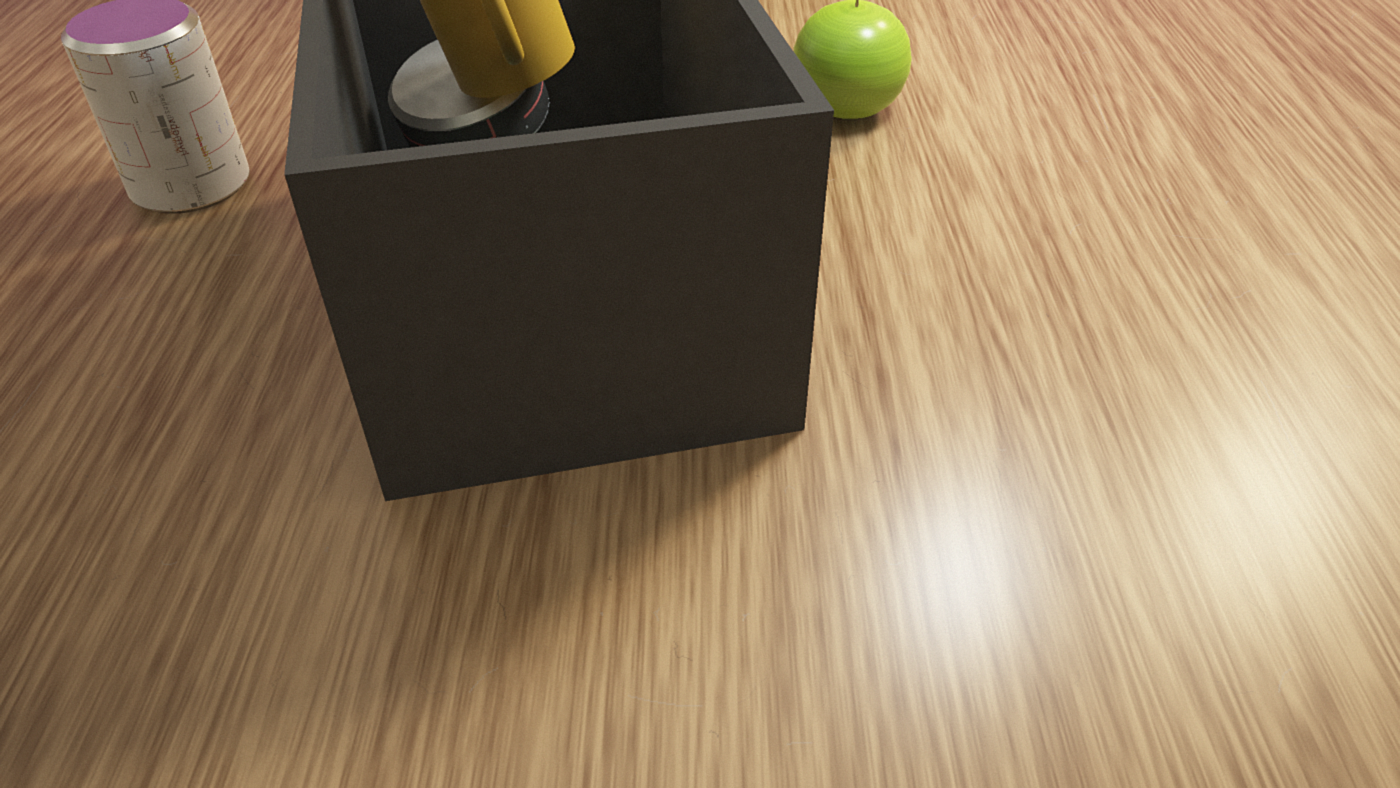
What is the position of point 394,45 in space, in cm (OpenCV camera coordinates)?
(-18.4, -21.0, 63.3)

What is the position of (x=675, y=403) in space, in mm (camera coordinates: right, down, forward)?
(-11, 4, 479)

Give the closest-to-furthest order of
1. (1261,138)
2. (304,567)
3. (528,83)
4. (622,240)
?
(622,240), (304,567), (528,83), (1261,138)

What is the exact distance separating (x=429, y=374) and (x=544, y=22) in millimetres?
205

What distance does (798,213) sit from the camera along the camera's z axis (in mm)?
424

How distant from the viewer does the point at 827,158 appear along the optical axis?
0.410m

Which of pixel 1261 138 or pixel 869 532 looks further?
pixel 1261 138

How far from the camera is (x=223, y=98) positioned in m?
0.644

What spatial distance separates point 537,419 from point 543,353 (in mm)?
38

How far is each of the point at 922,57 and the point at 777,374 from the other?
0.438 m

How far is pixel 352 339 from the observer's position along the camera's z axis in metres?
0.415

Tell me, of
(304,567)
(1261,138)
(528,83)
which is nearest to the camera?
(304,567)

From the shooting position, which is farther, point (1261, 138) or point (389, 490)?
point (1261, 138)

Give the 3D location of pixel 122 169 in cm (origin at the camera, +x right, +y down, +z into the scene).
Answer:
(-35.0, -13.6, 63.5)

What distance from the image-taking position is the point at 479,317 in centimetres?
42.2

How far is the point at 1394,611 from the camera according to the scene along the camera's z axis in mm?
433

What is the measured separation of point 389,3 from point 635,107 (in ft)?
0.544

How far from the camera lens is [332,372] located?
0.544 metres

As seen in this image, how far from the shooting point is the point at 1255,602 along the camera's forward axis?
43.6 cm

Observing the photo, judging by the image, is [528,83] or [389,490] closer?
[389,490]

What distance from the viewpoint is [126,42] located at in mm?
581

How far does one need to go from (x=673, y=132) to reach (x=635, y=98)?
0.323m

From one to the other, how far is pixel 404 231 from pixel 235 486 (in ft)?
0.579
